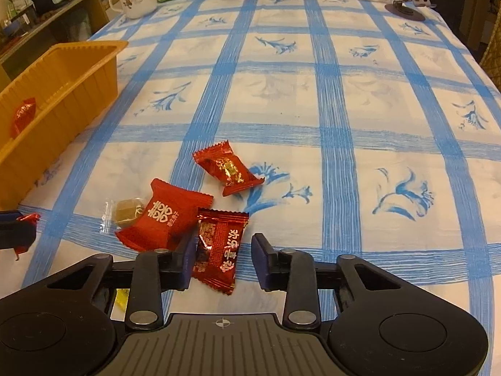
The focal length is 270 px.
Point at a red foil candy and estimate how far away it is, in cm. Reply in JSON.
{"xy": [229, 168], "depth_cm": 19.2}
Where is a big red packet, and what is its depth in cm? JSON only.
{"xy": [165, 215], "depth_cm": 16.8}
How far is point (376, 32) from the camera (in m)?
0.32
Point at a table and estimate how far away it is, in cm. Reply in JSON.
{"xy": [368, 104], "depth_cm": 23.2}
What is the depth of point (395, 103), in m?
0.23
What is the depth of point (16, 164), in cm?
21.4
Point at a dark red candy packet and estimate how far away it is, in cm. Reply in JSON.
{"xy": [219, 246], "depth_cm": 16.4}
